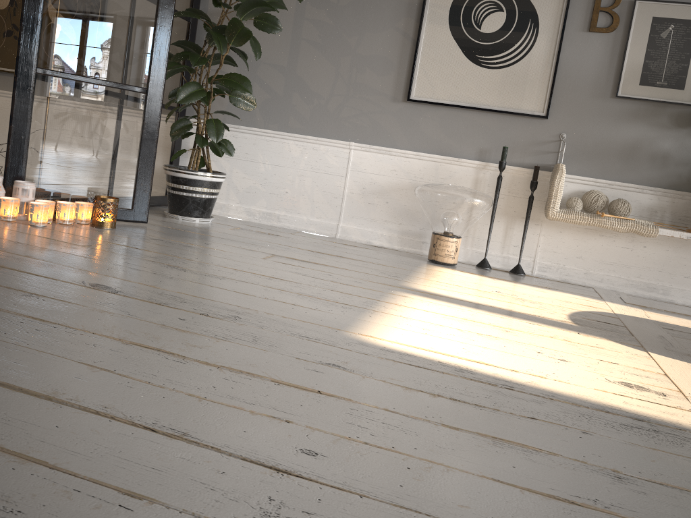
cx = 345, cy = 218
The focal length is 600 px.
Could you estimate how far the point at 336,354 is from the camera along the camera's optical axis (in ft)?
4.81

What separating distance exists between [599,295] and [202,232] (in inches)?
81.2

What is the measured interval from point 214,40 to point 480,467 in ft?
8.64

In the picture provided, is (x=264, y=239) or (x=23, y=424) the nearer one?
(x=23, y=424)

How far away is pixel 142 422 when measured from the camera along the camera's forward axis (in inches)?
38.0

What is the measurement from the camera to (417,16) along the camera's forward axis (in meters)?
3.54

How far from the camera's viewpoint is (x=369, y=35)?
3622mm

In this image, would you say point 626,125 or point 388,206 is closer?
point 626,125

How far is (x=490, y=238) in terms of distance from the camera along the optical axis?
3364 millimetres

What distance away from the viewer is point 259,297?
6.26 ft

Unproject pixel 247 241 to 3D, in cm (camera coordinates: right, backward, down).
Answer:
(-49, -300, 12)

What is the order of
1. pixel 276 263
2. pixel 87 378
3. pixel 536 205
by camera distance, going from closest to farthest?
pixel 87 378, pixel 276 263, pixel 536 205

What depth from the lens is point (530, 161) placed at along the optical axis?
3410 mm

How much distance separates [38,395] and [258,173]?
9.55 feet

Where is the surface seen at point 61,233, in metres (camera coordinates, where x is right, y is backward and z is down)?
(-1.16, -2.44, 0.06)

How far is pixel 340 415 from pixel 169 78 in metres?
3.11

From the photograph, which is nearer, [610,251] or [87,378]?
[87,378]

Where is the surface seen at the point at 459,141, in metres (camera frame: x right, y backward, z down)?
(0.67, -3.51, -0.45)

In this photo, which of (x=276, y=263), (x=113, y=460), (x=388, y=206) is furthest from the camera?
(x=388, y=206)

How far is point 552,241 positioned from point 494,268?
1.19ft

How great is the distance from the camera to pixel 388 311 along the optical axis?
1991 millimetres

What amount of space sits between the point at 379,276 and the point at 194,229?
109cm

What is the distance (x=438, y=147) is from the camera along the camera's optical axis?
11.6 ft
